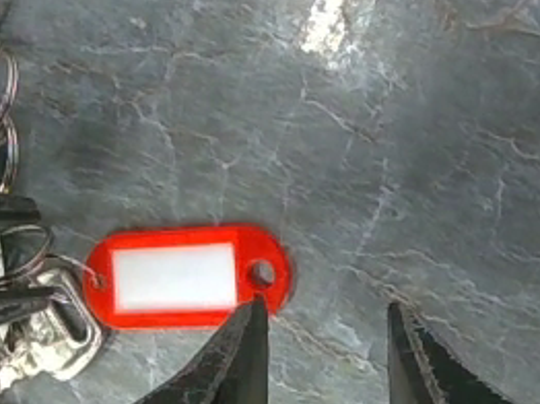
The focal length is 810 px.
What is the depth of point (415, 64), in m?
0.161
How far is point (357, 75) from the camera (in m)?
0.165
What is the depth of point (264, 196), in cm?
17.4
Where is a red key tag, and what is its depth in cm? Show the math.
Location: (184, 279)
Edges: (185, 228), (191, 329)
Span in the image = sqrt((191 - 185)^2 + (329 - 228)^2) = 101 px
Physical span: about 2.3 cm
Distance from the camera = focal length * physical span / span in the image = 810 * 2.3 / 101 = 18.4 cm
